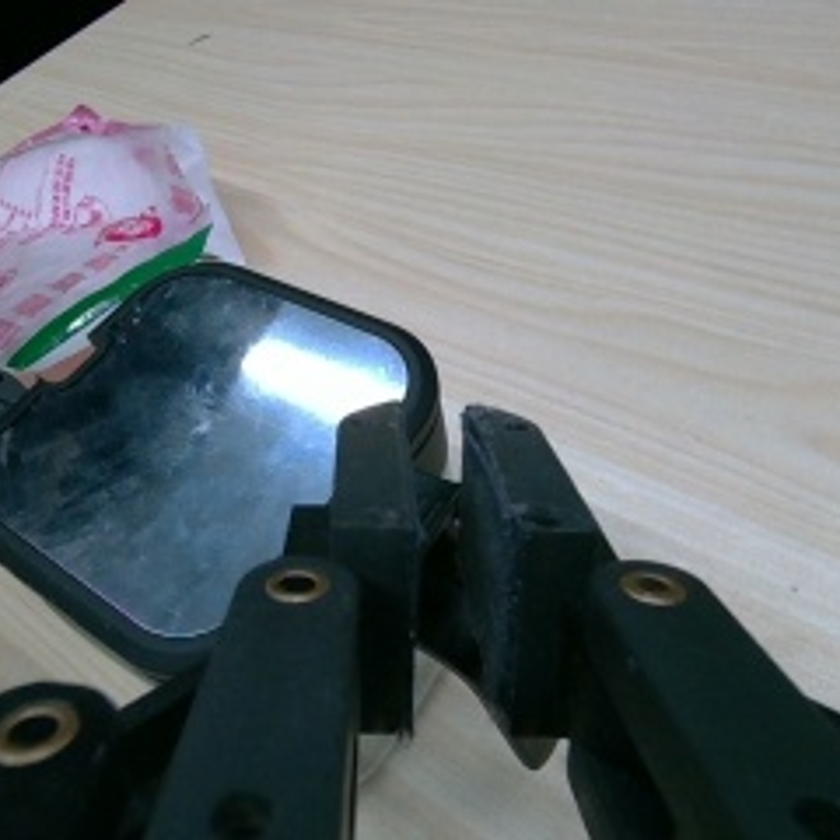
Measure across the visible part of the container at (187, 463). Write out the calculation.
Actual size ≈ 6.6 cm
Opposite edges: (54, 602), (360, 315)
Apparent size = √((360 − 54)² + (602 − 315)²) = 420 px
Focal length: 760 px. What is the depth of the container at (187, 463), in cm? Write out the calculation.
Depth = focal length × actual size ÷ apparent size = 760 × 6.6 ÷ 420 = 11.9 cm
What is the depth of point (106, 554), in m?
0.104
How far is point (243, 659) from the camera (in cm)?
6.0
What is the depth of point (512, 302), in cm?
26.4
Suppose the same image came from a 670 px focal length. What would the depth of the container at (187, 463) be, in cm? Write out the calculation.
Depth = focal length × actual size ÷ apparent size = 670 × 6.6 ÷ 420 = 10.5 cm
